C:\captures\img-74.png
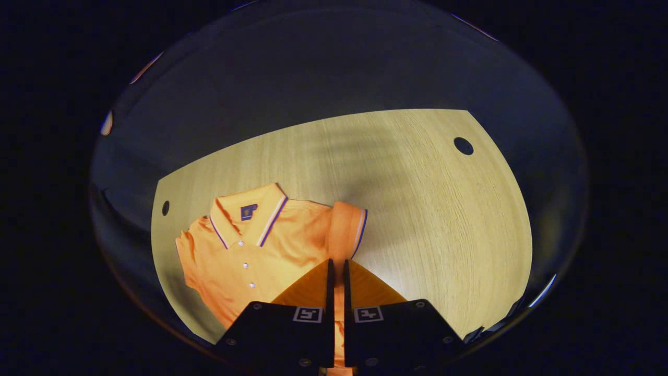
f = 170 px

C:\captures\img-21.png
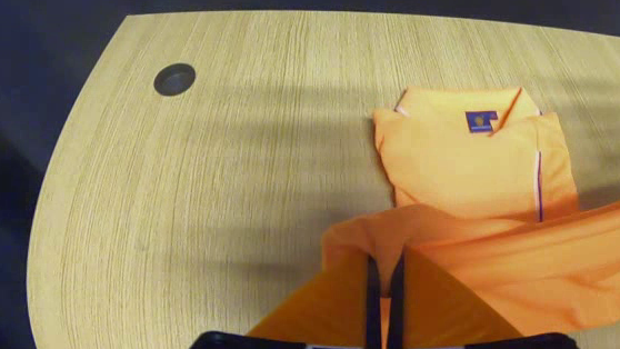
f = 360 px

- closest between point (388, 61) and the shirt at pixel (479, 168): The shirt at pixel (479, 168)
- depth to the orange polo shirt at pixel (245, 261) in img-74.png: 23.9 centimeters
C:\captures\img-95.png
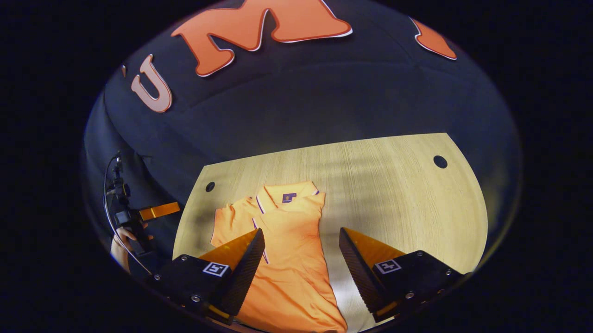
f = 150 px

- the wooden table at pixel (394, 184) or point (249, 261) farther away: The wooden table at pixel (394, 184)
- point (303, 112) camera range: 37.7 centimeters
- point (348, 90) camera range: 29.4 centimeters
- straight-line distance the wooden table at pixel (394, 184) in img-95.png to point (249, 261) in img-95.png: 37.5 centimeters
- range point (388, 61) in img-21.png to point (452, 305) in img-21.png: 40.1 centimeters
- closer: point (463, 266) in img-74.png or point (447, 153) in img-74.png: Point (463, 266) in img-74.png
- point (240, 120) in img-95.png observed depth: 41.1 centimeters
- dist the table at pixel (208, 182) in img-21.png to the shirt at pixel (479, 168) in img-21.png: 27.7 centimeters
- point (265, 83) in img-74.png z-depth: 21.2 centimeters
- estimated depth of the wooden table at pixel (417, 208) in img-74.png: 25.4 centimeters
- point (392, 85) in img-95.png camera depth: 24.7 centimeters
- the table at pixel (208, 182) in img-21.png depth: 35.9 centimeters
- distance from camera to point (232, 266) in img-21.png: 31.4 centimeters
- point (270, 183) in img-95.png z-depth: 46.7 centimeters
